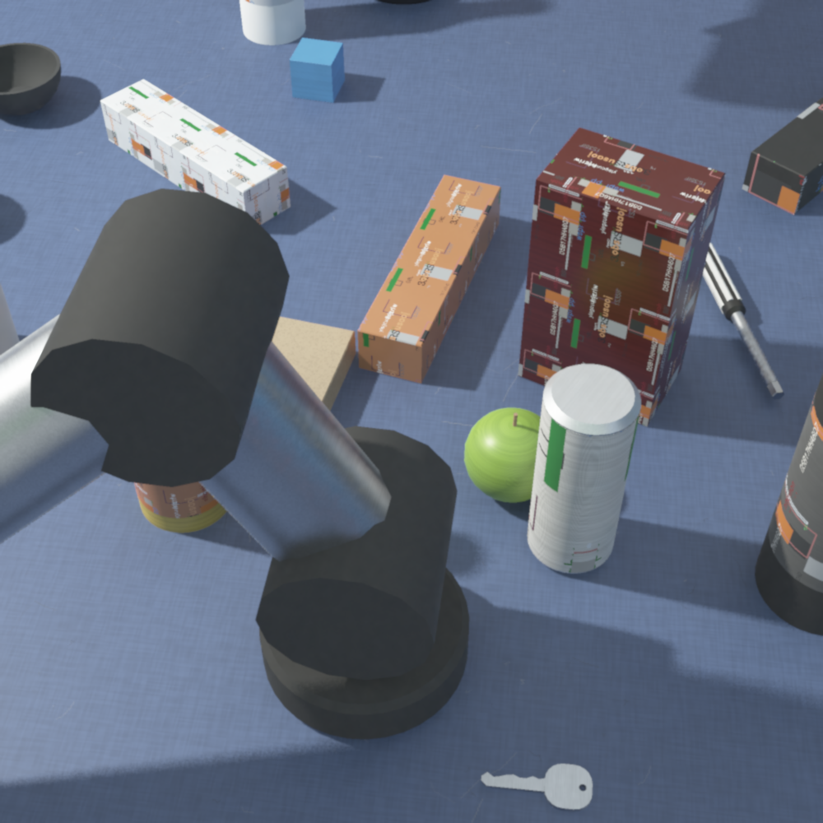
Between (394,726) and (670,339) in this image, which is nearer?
(394,726)

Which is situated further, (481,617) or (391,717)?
(481,617)

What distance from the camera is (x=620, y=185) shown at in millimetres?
729

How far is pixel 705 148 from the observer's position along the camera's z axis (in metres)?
1.043

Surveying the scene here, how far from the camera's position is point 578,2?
1209 millimetres

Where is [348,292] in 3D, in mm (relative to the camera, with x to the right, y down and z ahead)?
(-47, -89, 919)

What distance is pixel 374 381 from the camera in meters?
0.855

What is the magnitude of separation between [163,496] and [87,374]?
10.10 inches

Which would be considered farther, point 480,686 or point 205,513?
point 205,513

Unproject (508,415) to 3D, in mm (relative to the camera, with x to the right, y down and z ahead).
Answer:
(60, 2, 760)

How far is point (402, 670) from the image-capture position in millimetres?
626

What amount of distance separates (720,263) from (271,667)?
18.48 inches

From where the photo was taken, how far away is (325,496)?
1.878 feet

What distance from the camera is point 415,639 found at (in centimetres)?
60.3

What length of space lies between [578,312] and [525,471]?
11.6 centimetres

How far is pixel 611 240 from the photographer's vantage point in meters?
0.736

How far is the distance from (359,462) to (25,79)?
26.92 inches
